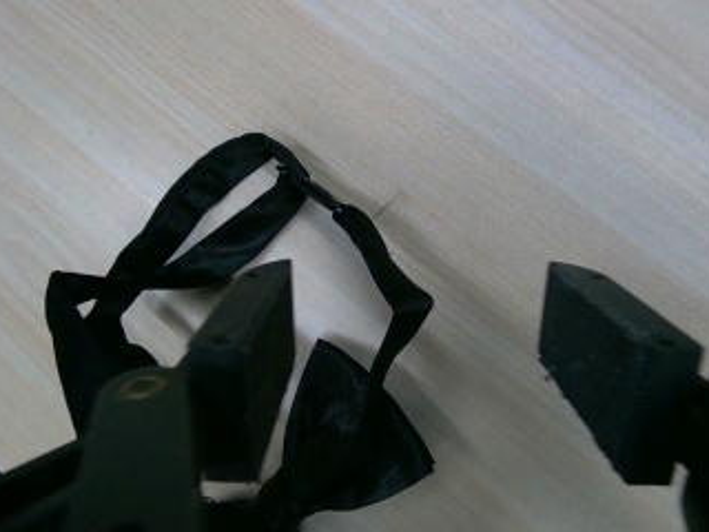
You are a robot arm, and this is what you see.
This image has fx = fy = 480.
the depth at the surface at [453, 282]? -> 5.6 inches.
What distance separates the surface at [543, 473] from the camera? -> 5.4 inches.
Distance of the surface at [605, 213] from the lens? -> 5.3 inches.
